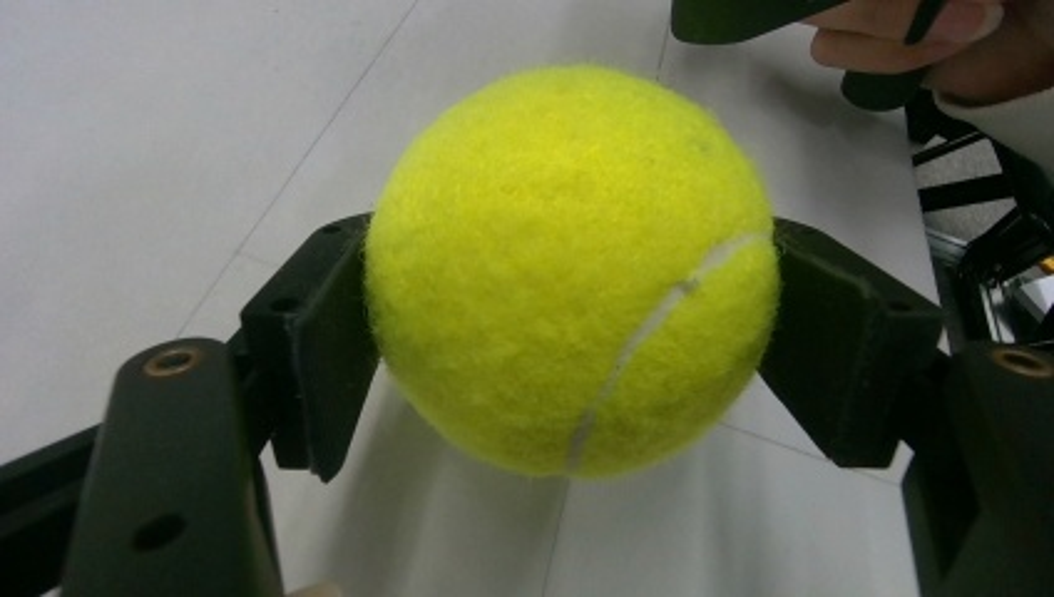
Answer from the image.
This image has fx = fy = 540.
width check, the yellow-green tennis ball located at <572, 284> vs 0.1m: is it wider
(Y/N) N
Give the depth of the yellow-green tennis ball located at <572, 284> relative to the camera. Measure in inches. 2.2
